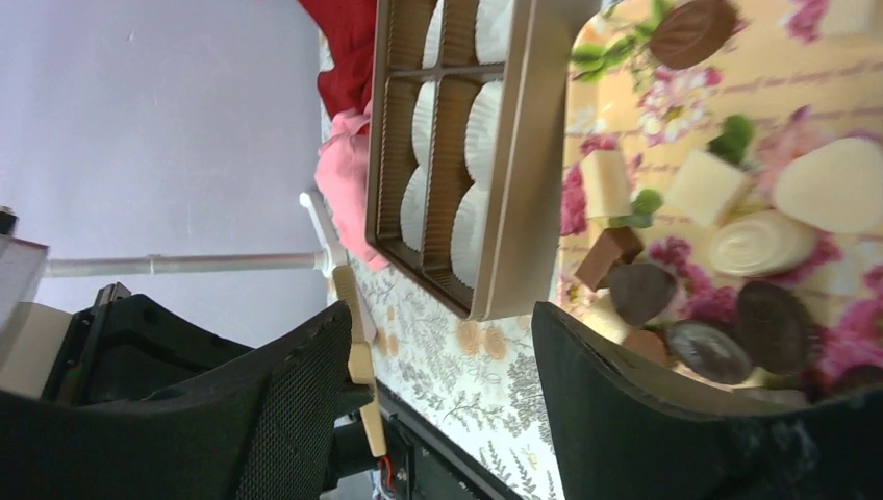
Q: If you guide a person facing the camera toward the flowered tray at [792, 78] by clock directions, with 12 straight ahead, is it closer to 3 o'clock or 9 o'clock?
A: 9 o'clock
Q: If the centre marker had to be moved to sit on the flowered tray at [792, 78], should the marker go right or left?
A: right
